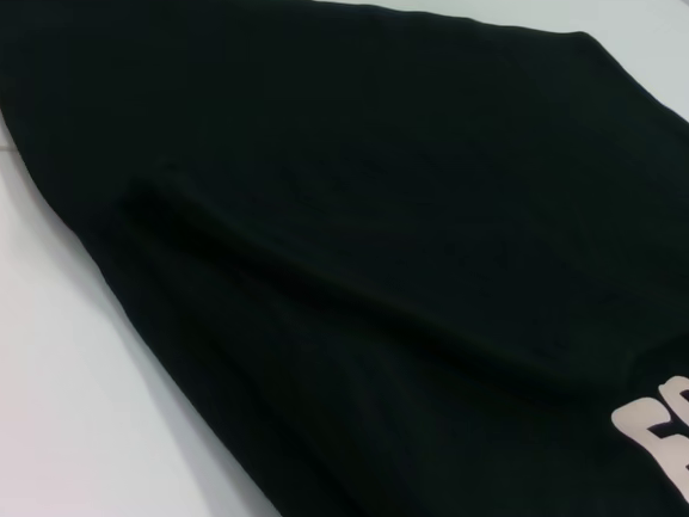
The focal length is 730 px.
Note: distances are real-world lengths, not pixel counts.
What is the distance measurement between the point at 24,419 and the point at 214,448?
0.056 metres

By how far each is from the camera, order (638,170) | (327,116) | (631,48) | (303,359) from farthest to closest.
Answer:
(631,48), (638,170), (327,116), (303,359)

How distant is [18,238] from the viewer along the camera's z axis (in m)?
0.259

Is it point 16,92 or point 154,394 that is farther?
point 16,92

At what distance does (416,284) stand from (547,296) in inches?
2.85

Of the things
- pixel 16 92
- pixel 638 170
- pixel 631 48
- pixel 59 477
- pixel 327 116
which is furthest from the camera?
pixel 631 48

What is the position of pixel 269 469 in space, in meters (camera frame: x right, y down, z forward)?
(-0.024, 0.066, 0.229)

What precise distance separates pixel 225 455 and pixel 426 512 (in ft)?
0.216

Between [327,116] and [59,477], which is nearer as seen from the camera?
[59,477]

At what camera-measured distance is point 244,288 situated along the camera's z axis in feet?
0.891

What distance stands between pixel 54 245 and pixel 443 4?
17.29 inches

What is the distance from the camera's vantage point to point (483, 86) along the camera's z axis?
501 mm

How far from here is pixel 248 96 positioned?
0.383 metres

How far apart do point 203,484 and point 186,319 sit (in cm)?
6.0

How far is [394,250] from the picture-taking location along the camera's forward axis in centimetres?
33.5

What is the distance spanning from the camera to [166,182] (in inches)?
11.28

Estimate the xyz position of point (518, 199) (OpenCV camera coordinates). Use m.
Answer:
(0.097, -0.033, 0.408)

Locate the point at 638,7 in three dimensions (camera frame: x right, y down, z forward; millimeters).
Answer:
(335, -287, 843)

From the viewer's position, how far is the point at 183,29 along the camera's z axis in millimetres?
408

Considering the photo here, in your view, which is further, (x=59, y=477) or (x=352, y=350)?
(x=352, y=350)

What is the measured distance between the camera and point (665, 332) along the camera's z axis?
1.185 ft

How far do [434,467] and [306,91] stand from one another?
9.35 inches

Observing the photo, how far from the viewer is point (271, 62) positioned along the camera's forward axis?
0.418m
